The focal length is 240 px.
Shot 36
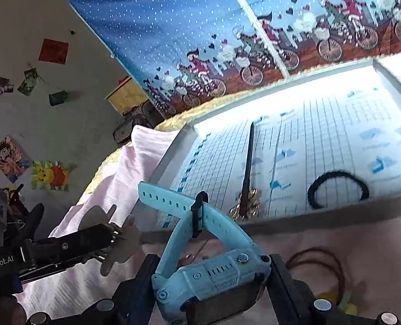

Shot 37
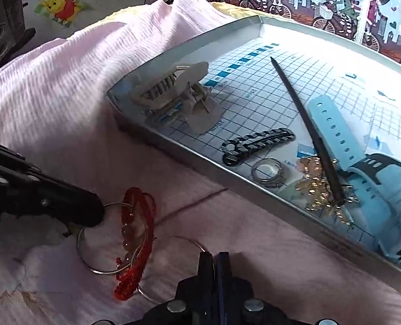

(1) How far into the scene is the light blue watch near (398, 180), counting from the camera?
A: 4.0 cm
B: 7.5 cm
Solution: B
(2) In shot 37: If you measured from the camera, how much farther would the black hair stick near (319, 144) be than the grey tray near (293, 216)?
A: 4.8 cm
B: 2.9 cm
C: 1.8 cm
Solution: B
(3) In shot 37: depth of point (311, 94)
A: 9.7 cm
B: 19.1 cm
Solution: B
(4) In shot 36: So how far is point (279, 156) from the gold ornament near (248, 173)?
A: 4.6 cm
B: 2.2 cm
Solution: A
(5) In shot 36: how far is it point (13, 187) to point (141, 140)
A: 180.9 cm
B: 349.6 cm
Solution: A
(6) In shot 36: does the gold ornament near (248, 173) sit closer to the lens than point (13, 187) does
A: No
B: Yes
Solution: B
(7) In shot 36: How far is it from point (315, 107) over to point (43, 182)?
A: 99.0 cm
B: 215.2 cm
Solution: B
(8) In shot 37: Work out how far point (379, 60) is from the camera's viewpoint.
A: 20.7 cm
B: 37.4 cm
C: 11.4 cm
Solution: A
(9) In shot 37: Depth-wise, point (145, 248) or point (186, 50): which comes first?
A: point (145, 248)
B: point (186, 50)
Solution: A
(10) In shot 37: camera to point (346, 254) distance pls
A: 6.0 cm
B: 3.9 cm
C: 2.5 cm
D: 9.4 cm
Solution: D
